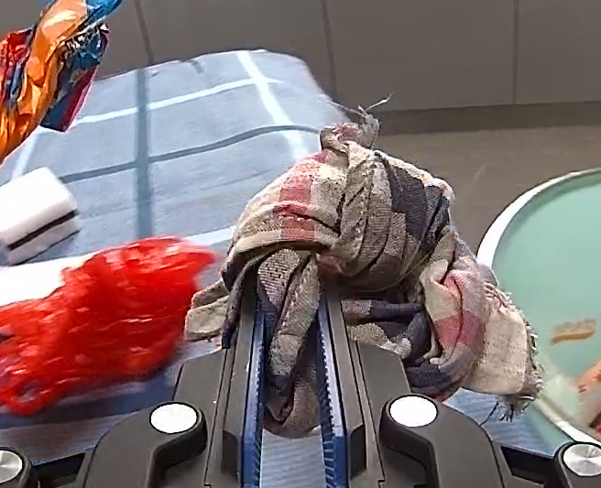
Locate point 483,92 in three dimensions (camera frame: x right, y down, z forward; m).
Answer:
(0.427, -0.343, 1.232)

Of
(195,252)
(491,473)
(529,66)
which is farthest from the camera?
(529,66)

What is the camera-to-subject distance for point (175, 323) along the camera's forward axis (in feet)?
0.79

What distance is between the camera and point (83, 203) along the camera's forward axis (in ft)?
1.19

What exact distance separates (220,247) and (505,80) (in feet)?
3.61

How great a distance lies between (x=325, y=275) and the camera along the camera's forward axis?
122mm

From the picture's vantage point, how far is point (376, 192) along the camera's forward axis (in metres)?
0.12

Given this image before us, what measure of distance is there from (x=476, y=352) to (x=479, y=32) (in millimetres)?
1178

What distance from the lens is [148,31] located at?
1.21m

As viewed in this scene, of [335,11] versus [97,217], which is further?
[335,11]

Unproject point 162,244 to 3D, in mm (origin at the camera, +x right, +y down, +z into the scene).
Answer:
(-57, 1, 229)

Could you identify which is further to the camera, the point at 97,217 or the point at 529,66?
the point at 529,66

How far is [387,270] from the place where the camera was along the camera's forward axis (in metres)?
0.13

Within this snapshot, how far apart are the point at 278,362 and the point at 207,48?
1227 mm

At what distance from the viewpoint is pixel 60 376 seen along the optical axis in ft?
0.75

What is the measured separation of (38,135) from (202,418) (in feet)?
1.48

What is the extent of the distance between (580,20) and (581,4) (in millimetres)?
39

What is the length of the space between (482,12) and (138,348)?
1.13 meters

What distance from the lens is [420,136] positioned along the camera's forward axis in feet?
4.36

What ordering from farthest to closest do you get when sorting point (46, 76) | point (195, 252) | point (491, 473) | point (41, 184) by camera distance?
point (41, 184)
point (195, 252)
point (46, 76)
point (491, 473)

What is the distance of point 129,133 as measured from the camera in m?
0.44

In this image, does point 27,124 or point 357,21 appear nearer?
point 27,124

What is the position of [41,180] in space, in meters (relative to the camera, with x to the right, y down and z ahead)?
(-0.168, -0.038, 0.340)
